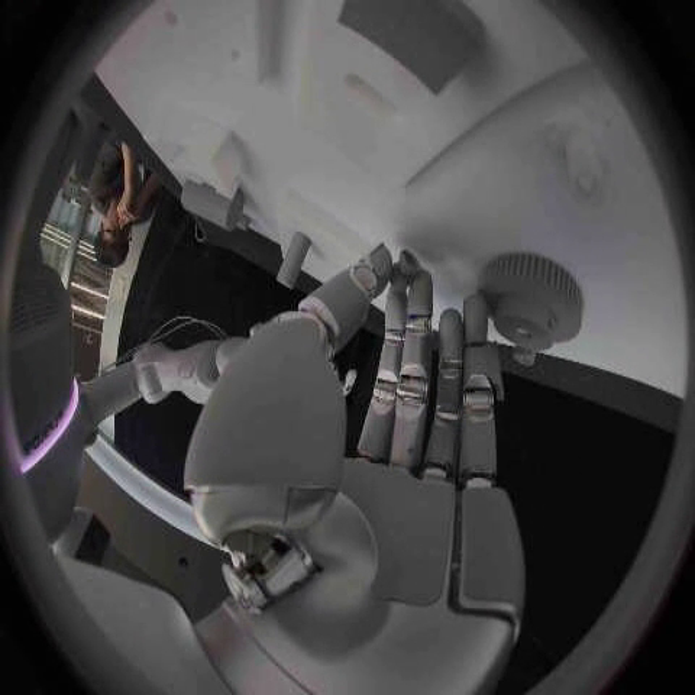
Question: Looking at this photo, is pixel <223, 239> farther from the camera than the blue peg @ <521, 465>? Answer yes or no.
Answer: This photo doesn't show any blue peg.

